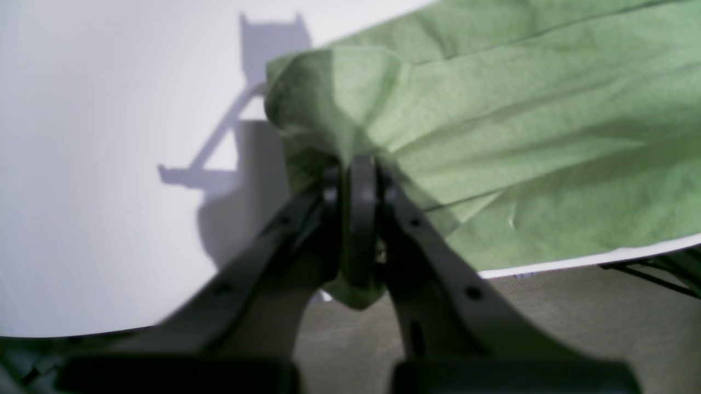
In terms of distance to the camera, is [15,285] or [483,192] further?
[15,285]

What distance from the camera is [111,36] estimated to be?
0.619 feet

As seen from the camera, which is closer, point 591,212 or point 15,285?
point 591,212

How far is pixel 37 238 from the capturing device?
25.3 cm

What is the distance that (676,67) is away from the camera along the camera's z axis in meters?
0.161

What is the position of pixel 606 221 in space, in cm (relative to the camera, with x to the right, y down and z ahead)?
(15.6, 1.4, 18.4)

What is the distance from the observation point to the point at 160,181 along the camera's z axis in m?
0.220

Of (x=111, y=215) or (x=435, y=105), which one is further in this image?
(x=111, y=215)

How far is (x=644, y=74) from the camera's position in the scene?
0.161 meters

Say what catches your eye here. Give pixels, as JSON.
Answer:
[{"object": "cloth", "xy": [351, 126]}]

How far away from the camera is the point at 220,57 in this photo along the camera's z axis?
0.185m

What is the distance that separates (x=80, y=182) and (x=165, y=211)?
0.071 meters

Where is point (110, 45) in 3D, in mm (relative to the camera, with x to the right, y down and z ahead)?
(-160, -101, 191)

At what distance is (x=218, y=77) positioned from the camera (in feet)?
0.621

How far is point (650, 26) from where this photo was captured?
159 mm

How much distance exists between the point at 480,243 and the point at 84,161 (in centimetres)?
29.1

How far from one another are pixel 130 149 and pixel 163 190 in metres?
0.036

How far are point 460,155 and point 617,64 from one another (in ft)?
0.323
